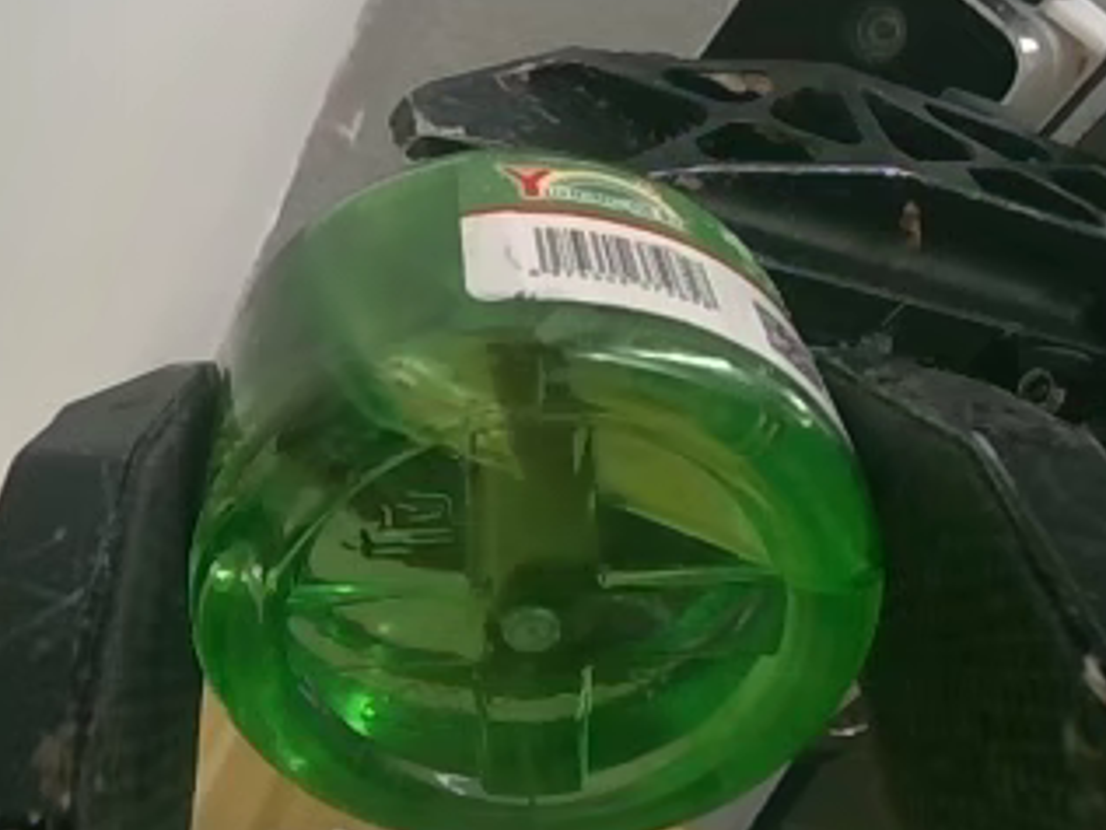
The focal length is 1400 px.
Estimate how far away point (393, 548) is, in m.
0.085
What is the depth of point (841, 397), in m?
0.092
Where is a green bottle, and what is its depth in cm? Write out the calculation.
Position in the image: (537, 576)
Opposite edges: (217, 452), (876, 562)
Apparent size = sqrt((876 - 217)^2 + (562 - 452)^2) = 668 px
Actual size ≈ 4.1 cm
Distance = focal length * actual size / apparent size = 1400 * 4.1 / 668 = 8.6 cm
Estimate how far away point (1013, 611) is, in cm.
6.9
